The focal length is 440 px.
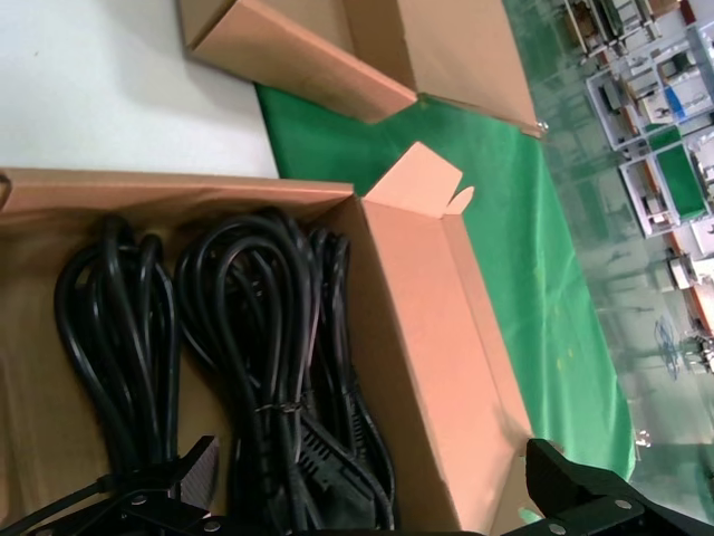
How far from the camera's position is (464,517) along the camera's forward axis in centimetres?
27.5

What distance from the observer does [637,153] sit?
436.4cm

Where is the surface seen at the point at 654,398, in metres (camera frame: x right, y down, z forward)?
(2.208, 0.960, 3.233)

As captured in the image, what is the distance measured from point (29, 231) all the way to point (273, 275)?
10.0cm

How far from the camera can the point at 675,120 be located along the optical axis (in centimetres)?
425.5

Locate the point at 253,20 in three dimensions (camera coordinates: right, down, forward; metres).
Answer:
(-0.058, -0.138, 0.240)

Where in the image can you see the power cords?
(262, 370)

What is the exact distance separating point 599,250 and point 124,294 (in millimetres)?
3612

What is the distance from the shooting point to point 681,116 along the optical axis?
4.231 m

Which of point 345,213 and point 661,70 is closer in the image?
point 345,213

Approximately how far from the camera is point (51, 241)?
0.599 feet

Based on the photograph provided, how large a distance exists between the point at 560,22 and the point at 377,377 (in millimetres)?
5402

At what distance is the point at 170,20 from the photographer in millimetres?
264

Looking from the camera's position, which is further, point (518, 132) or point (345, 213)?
point (518, 132)

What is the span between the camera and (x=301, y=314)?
0.209 m

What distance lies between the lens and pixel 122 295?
0.169 metres

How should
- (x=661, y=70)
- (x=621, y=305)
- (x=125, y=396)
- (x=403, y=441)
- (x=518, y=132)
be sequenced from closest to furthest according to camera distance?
(x=125, y=396) < (x=403, y=441) < (x=518, y=132) < (x=621, y=305) < (x=661, y=70)

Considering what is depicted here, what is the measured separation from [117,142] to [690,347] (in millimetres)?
5506
